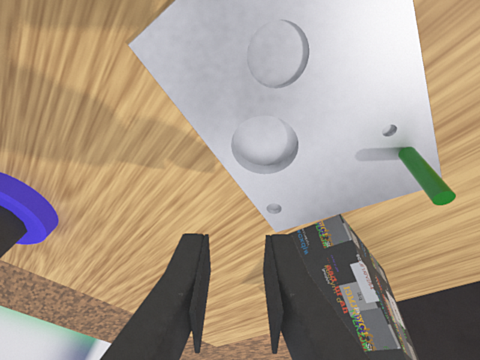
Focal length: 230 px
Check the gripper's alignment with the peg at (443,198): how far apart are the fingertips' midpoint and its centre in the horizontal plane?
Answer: around 9.3 centimeters
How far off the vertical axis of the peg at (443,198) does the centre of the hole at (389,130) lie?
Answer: around 2.0 centimeters
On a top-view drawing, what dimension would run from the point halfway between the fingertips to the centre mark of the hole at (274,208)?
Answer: around 4.3 centimeters
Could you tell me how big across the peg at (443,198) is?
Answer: around 0.9 centimeters
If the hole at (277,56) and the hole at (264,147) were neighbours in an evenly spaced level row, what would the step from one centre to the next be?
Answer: around 5.1 centimeters
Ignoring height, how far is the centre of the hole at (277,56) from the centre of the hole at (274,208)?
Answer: around 10.4 centimeters
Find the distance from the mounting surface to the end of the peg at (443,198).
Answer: around 3.8 centimeters
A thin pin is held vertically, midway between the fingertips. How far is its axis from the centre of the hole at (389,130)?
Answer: around 8.2 centimeters
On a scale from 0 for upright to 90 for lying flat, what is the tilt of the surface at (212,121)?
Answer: around 90°
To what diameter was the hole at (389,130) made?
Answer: around 0.7 centimeters
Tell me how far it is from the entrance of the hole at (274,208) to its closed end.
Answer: around 0.4 centimeters
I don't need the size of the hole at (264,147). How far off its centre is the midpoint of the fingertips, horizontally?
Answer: around 1.7 centimeters
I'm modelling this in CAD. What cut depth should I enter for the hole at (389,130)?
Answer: around 0.3 centimeters
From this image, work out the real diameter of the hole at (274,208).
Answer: around 1.2 centimeters
